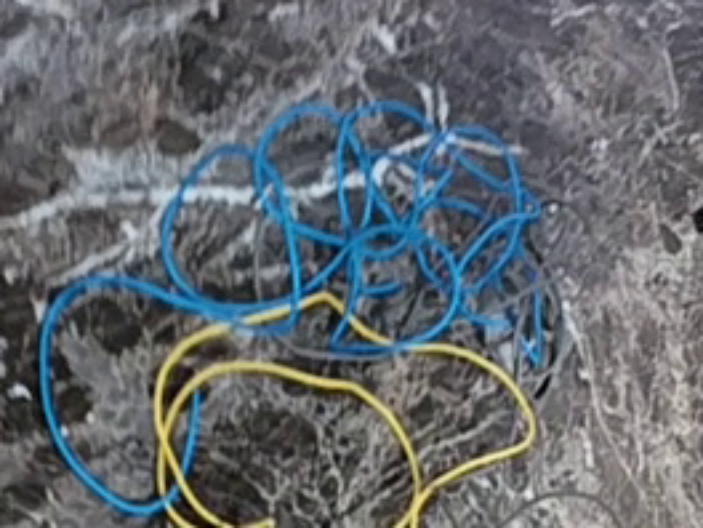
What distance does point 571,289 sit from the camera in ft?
1.215

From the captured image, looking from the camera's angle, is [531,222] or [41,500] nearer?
[41,500]

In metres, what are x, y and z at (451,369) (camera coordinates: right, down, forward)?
(0.036, 0.037, 0.322)

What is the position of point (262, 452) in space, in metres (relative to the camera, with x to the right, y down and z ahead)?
(-0.026, 0.057, 0.271)

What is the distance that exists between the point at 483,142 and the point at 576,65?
9.3 cm

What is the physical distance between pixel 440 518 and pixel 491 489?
0.084 ft

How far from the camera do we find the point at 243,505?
262 millimetres

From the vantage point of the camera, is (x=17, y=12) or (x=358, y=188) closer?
(x=17, y=12)

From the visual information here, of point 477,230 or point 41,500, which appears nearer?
point 41,500

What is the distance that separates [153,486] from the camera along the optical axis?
0.250m

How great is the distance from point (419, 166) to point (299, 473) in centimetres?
13.2

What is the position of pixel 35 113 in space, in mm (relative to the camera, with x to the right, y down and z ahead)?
(-99, -48, 273)

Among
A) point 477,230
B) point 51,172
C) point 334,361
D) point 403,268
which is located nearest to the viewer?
point 51,172

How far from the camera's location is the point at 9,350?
24.1 centimetres

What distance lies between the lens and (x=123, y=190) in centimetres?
28.0

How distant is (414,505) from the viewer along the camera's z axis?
29.3 centimetres

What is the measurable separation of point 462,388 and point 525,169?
0.360 ft

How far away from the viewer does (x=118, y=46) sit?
29.9 centimetres

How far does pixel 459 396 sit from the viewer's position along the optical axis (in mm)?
320

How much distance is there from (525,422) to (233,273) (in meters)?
0.124

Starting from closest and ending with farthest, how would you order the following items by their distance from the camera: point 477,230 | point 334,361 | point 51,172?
point 51,172
point 334,361
point 477,230

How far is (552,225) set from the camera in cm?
38.0

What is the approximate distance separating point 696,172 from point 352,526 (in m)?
0.287
